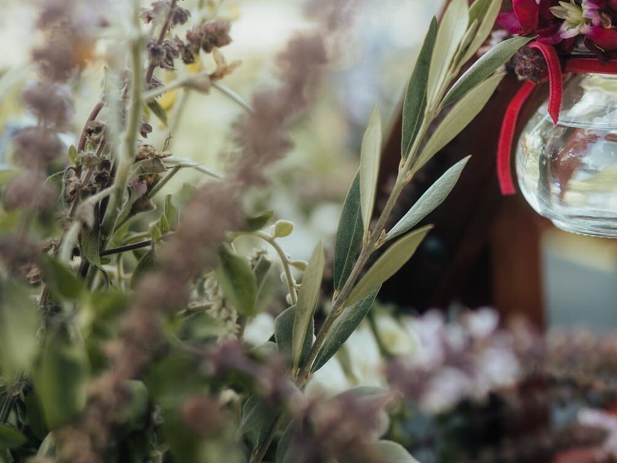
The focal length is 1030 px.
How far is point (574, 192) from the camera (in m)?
0.417
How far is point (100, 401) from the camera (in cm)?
28.8
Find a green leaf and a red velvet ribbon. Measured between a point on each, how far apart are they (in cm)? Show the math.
Green leaf: at (417, 89), depth ≈ 40.5 cm
Red velvet ribbon: at (603, 69), depth ≈ 40.8 cm
Gap across the image ≈ 7.4 cm
Depth gap = 40.8 - 40.5 = 0.3 cm
Straight-line distance = √(gap across the image² + depth gap²) = √(7.4² + 0.3²) = 7.4 cm
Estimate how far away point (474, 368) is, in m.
0.484
